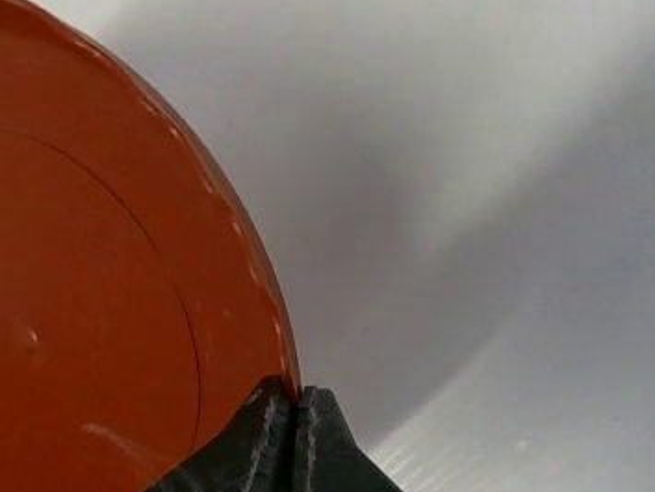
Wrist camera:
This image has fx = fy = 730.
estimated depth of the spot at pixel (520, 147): 0.242 m
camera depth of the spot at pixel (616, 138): 0.236 m
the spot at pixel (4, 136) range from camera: 0.163 m
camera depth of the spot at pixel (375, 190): 0.252 m
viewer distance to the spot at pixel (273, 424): 0.115 m
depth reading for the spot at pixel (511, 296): 0.243 m
